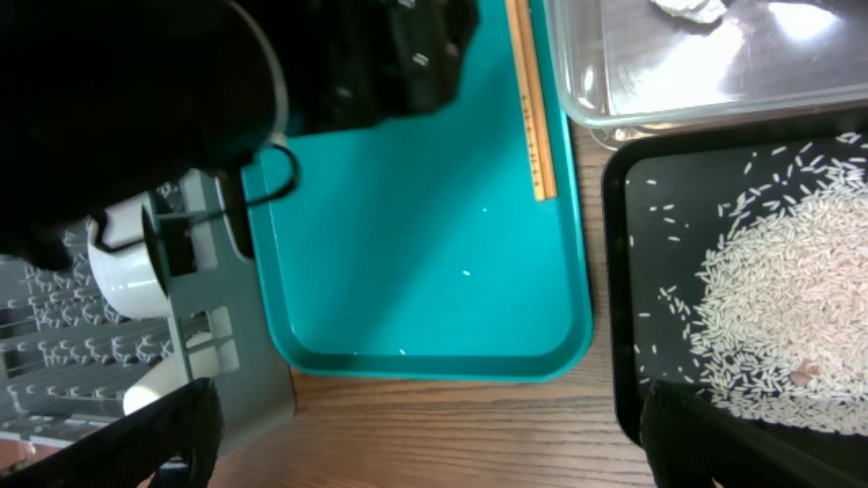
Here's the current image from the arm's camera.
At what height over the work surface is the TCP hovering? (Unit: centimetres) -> approximately 23 cm
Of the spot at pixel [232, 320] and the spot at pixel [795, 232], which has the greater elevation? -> the spot at pixel [232, 320]
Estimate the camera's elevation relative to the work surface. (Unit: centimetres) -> approximately 31 cm
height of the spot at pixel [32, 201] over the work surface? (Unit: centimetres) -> approximately 25 cm
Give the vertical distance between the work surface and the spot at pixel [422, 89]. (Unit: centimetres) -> approximately 14 cm
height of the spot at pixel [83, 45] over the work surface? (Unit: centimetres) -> approximately 24 cm
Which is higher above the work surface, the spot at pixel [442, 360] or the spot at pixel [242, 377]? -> the spot at pixel [242, 377]
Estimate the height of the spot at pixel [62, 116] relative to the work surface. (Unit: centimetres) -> approximately 25 cm
